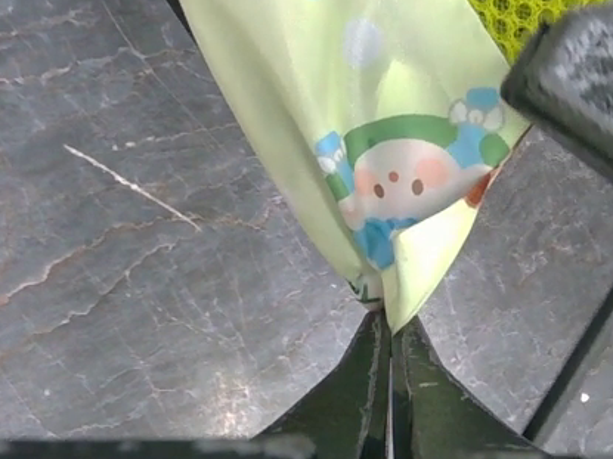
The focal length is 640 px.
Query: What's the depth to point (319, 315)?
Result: 33.7 cm
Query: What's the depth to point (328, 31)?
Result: 11.3 cm
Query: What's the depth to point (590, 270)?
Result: 42.6 cm
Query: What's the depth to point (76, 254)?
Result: 29.6 cm
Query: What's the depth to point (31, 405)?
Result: 27.9 cm
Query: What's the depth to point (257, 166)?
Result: 33.7 cm
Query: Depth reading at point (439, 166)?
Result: 11.7 cm
